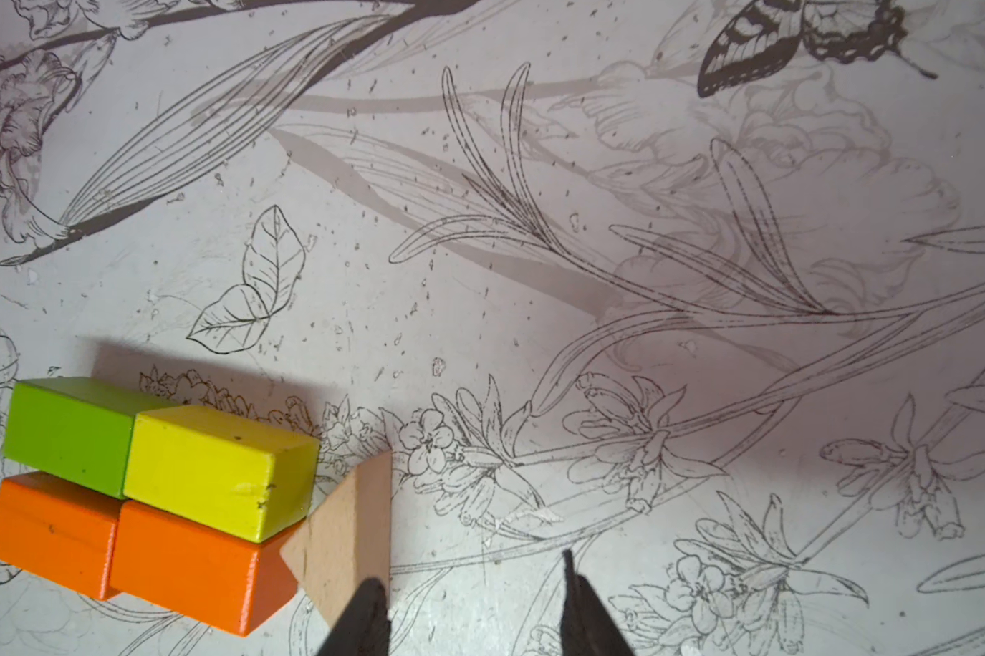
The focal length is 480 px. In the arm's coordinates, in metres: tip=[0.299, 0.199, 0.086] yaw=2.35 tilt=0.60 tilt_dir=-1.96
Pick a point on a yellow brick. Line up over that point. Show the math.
Yellow brick: pixel (223, 470)
Spot straight below the gripper: (530, 505)
Offset right in the picture ~ -0.102 m
Offset up in the picture ~ 0.012 m
Picture right, in the arm's axes = (cos(yaw), sin(yaw)) = (cos(2.35), sin(2.35)) = (-0.703, 0.711)
Picture up, in the arm's axes = (-sin(yaw), cos(yaw)) = (-0.711, -0.703)
Move = offset right * picture right + offset up * picture up = -0.102 * (-0.703, 0.711) + 0.012 * (-0.711, -0.703) = (0.063, -0.081) m
New position = tip + move = (0.299, 0.199) + (0.063, -0.081) = (0.362, 0.118) m
Distance to move = sqrt(0.063**2 + (-0.081)**2) = 0.103 m
Lined up before the move (within 0.02 m)? 0.103 >= 0.02, so no
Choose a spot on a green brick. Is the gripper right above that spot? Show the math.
Green brick: pixel (70, 425)
Spot straight below the gripper: (530, 505)
Offset right in the picture ~ -0.171 m
Offset up in the picture ~ 0.024 m
Picture right, in the arm's axes = (cos(yaw), sin(yaw)) = (cos(2.35), sin(2.35)) = (-0.703, 0.711)
Picture up, in the arm's axes = (-sin(yaw), cos(yaw)) = (-0.711, -0.703)
Move = offset right * picture right + offset up * picture up = -0.171 * (-0.703, 0.711) + 0.024 * (-0.711, -0.703) = (0.103, -0.138) m
New position = tip + move = (0.299, 0.199) + (0.103, -0.138) = (0.402, 0.061) m
Distance to move = sqrt(0.103**2 + (-0.138)**2) = 0.172 m
Lined up (within 0.02 m)? 0.172 >= 0.02, so no
